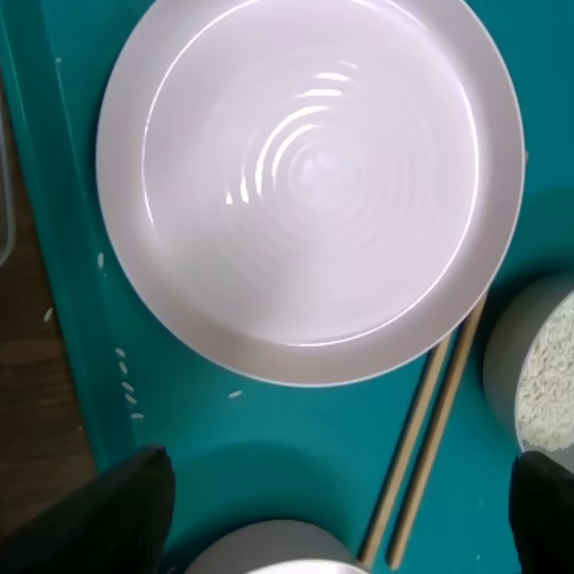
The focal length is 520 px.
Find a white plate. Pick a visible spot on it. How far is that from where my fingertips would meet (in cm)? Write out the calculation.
Where the fingertips would meet: pixel (340, 472), depth ≈ 9.5 cm
White plate: pixel (313, 134), depth ≈ 22.8 cm
Ahead = object depth - fingertip depth = 22.8 - 9.5 = 13.3 cm
Right of the fingertips ≈ -1.4 cm
Down from the fingertips ≈ -10.1 cm
Total distance = √(ahead² + right² + down²) = √(13.3² + (-1.4)² + (-10.1)²) = 16.8 cm
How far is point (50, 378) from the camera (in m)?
0.223
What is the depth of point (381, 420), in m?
0.277
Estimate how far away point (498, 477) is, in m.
0.313
